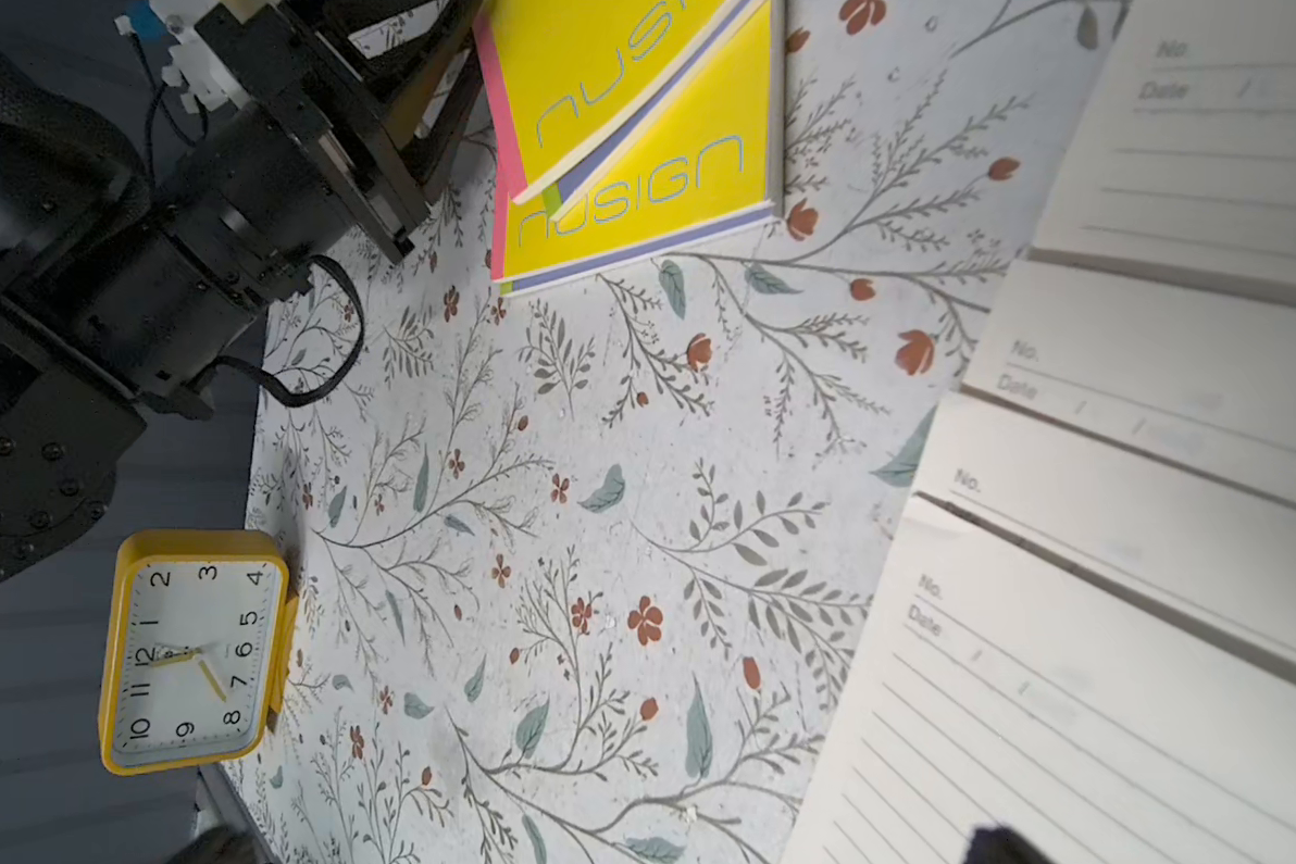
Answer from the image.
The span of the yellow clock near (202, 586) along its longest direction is 0.156 m.
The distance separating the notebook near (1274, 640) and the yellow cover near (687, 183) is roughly 0.194 m.
